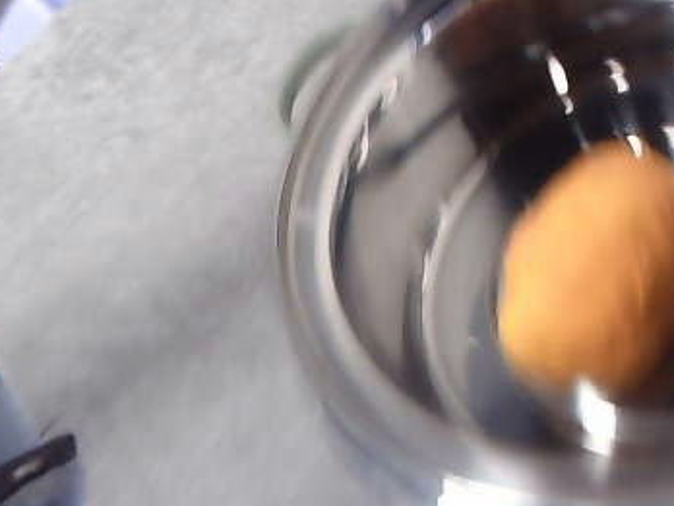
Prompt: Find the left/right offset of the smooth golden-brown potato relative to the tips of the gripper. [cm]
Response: right: 6.9

